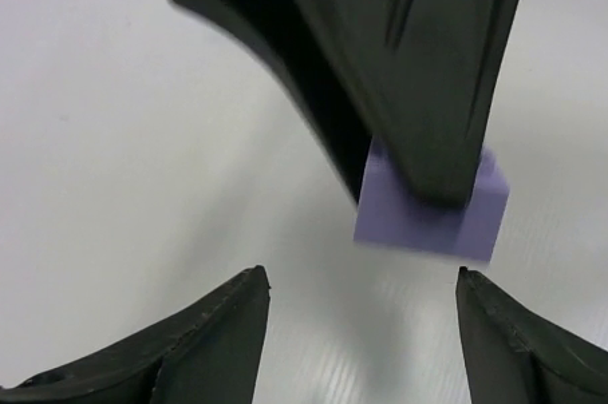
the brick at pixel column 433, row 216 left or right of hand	right
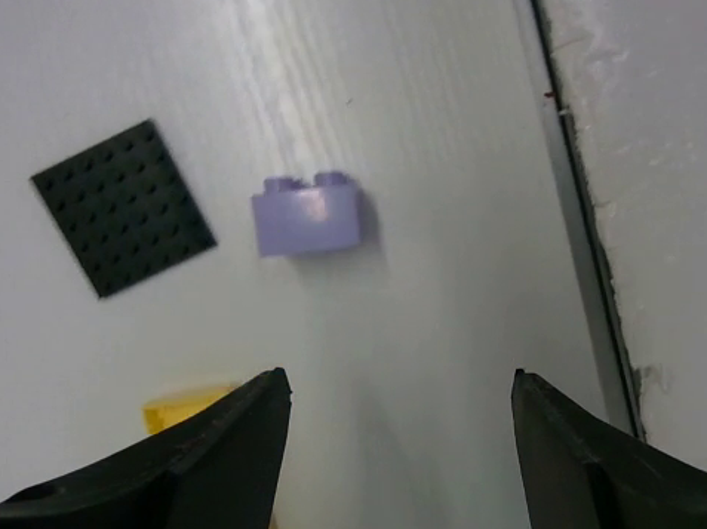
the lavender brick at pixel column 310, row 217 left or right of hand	left
